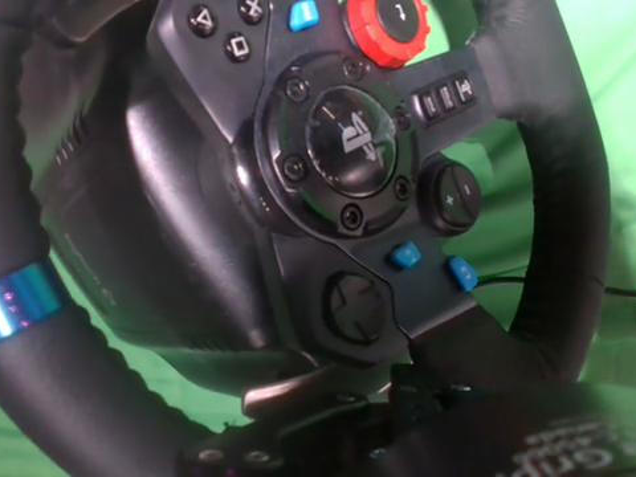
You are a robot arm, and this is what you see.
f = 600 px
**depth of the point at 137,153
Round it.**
Roughly 9 in.

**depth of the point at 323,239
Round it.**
Roughly 8 in.

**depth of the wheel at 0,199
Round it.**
Roughly 5 in.

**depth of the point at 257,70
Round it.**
Roughly 8 in.

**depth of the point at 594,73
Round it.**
Roughly 14 in.

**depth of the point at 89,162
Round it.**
Roughly 10 in.

